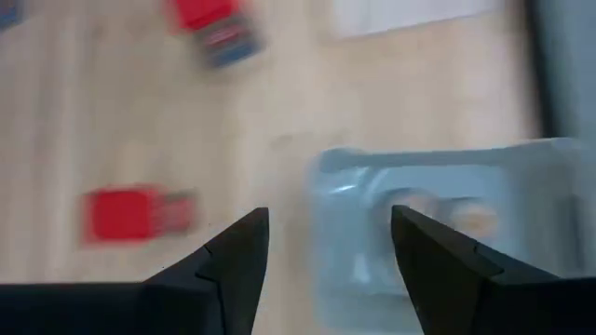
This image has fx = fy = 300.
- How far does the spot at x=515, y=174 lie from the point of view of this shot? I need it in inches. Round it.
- About 10 in.
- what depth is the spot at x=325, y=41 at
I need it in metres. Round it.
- About 0.33 m.
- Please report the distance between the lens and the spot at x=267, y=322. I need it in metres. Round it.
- About 0.30 m.
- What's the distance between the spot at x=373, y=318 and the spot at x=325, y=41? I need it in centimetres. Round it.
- About 29 cm.
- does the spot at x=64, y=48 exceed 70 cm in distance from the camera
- No.
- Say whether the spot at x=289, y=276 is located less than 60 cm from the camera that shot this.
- Yes.
